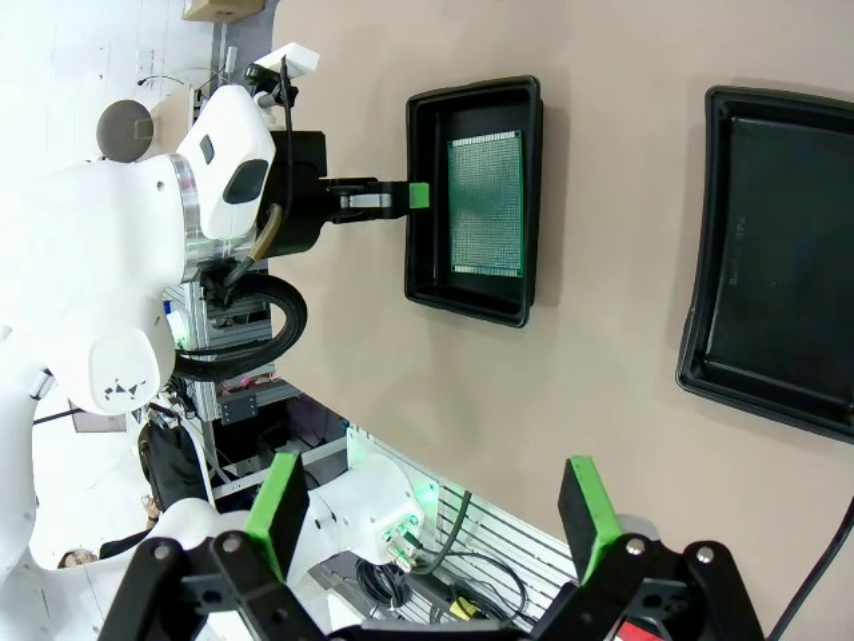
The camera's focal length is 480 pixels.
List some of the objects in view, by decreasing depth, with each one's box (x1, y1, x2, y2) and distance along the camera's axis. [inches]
- black plastic tray: [404, 76, 543, 327], 16.0 in
- black plastic tray: [677, 87, 854, 442], 9.8 in

